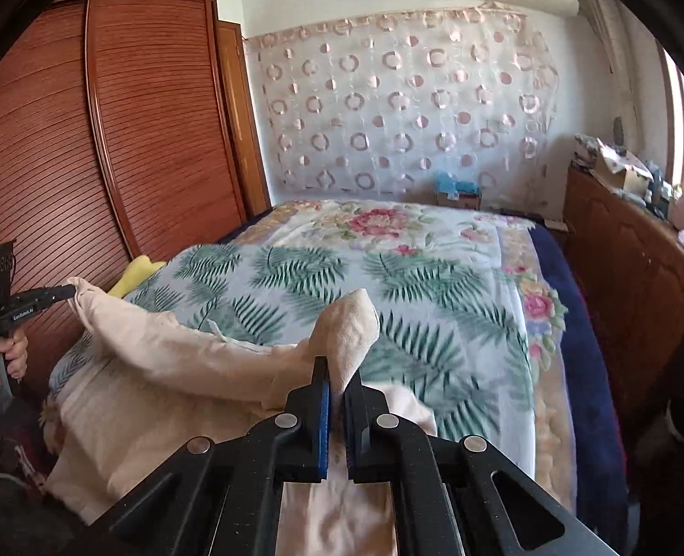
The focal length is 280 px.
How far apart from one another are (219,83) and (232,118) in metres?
0.208

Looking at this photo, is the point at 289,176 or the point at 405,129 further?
the point at 289,176

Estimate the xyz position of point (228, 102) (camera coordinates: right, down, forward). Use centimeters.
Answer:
(-55.8, -88.6, 114.3)

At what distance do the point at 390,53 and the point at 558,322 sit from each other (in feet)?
6.141

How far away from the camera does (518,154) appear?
1491 mm

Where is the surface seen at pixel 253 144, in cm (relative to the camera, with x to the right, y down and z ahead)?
(-71.8, -110.4, 207.4)

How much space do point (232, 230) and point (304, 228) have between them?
455mm

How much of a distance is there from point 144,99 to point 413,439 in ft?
4.155

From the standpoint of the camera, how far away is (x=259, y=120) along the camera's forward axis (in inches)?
80.29

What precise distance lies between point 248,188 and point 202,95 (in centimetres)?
58.2

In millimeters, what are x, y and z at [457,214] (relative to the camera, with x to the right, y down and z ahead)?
(520, -289, 1197)

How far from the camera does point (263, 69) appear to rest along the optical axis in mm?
1773

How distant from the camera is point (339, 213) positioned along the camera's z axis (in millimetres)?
1284

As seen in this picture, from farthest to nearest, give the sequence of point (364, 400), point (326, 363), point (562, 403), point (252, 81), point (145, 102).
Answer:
point (252, 81), point (145, 102), point (562, 403), point (326, 363), point (364, 400)

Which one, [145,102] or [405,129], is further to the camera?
[405,129]

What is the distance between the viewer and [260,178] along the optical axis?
223.7 centimetres

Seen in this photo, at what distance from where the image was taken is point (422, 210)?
125.5 cm

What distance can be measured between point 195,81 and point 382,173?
1408 mm

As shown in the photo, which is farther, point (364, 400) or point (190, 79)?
point (190, 79)

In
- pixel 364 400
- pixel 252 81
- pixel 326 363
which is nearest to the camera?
pixel 364 400

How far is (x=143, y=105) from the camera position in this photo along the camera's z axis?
0.744 m

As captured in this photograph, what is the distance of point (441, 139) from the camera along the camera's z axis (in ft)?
5.543

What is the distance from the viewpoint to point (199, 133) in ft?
3.456
